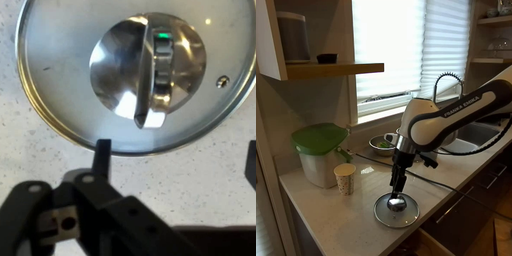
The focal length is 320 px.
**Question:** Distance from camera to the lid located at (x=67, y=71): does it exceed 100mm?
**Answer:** Yes.

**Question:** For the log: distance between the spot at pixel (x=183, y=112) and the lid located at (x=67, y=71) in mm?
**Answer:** 98

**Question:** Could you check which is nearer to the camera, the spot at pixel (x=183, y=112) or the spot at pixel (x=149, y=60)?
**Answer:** spot at pixel (x=149, y=60)

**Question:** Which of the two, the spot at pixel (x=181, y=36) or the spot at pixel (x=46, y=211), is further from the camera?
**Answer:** spot at pixel (x=181, y=36)

